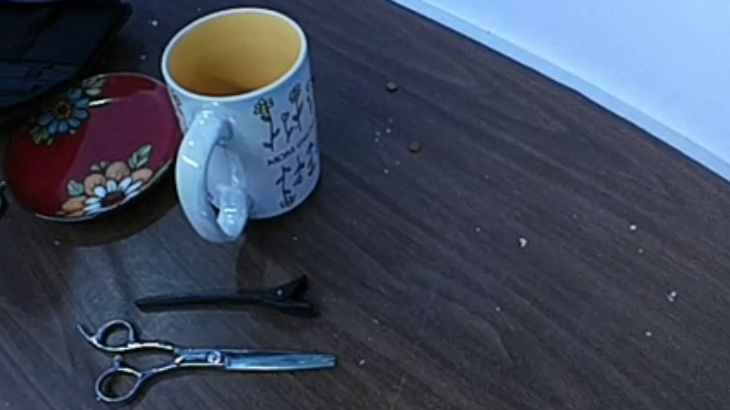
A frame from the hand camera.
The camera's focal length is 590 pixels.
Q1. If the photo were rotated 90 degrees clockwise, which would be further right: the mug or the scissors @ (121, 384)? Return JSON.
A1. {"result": "the mug"}

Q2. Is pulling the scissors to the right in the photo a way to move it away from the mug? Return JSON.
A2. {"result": "no"}

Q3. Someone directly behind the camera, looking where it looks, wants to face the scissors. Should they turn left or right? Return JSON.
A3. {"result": "left"}

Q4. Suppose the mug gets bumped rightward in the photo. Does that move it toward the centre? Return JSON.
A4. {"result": "yes"}

